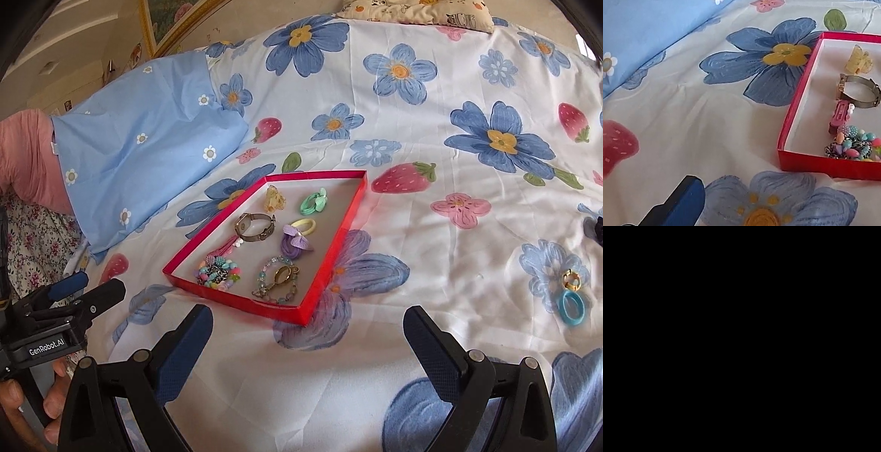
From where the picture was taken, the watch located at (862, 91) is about 30.4 cm away.
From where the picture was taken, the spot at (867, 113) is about 27.1 cm away.
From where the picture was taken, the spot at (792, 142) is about 25.2 cm away.
